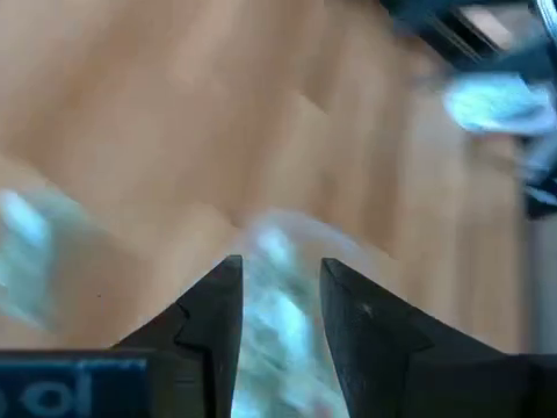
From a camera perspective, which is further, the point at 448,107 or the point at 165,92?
the point at 448,107

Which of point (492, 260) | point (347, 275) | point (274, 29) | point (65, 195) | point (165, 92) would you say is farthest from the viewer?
point (492, 260)

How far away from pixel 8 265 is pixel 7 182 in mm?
46

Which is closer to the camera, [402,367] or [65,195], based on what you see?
[402,367]

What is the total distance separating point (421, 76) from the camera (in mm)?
451

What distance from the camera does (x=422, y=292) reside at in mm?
339

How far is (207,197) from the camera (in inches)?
10.16

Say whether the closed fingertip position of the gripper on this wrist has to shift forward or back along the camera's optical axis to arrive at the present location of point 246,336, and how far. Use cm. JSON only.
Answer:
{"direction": "forward", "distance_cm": 12.8}

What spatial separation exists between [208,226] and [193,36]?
6.19 inches

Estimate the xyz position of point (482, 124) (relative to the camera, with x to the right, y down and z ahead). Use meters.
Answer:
(0.234, -0.097, 0.448)

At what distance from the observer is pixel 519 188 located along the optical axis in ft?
1.589

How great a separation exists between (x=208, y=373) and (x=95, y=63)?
0.248 meters

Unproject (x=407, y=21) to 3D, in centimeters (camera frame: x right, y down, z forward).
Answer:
(15.6, -22.7, 46.6)

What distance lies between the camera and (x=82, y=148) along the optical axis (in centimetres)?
22.4

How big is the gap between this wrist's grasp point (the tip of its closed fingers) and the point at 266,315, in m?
0.150

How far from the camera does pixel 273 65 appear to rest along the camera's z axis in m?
0.331

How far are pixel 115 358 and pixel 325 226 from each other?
27.5 centimetres

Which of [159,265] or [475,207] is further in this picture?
[475,207]

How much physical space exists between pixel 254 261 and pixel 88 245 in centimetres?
10.7

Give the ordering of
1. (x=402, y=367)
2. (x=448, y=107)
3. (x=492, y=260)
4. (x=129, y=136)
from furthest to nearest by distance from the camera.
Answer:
(x=448, y=107) > (x=492, y=260) > (x=129, y=136) > (x=402, y=367)

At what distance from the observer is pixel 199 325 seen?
0.217ft

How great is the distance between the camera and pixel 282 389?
242 millimetres

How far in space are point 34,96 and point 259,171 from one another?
0.156 meters

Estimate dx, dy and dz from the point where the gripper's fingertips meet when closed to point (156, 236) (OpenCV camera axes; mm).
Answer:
(-79, -3, 121)

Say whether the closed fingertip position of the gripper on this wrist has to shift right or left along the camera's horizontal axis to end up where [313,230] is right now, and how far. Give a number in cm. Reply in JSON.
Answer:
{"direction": "right", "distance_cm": 2.5}

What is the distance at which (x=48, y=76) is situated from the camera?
8.92 inches

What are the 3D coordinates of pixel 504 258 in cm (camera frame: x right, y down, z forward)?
(24.3, 5.3, 41.9)
